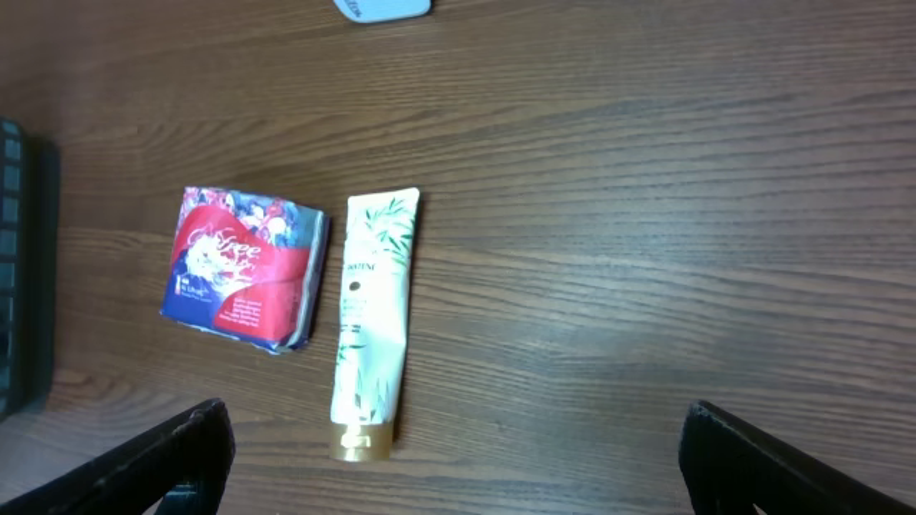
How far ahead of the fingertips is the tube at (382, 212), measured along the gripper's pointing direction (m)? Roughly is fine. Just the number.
0.29

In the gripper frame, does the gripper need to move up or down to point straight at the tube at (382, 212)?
down

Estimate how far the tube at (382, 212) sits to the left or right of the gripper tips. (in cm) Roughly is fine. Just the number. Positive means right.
-6

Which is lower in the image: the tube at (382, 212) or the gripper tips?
the gripper tips

